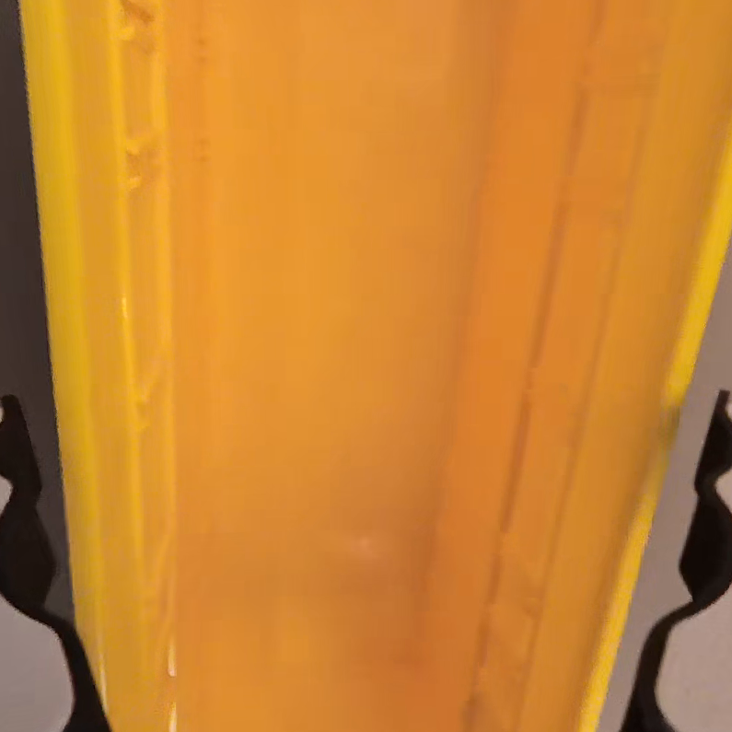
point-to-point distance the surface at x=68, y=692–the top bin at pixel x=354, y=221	6.7 inches
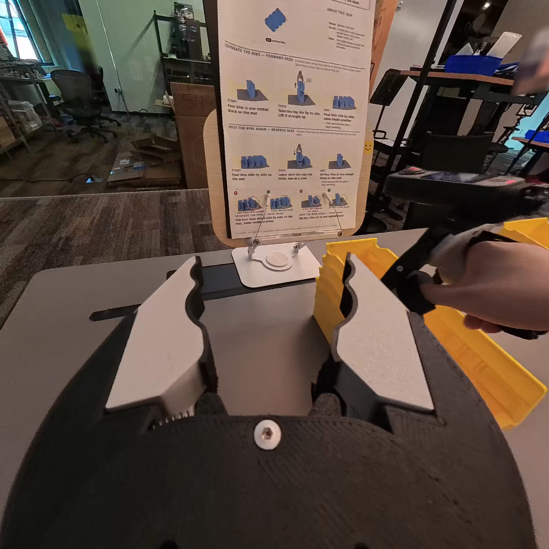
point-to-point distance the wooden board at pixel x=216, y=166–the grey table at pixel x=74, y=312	15.5 inches
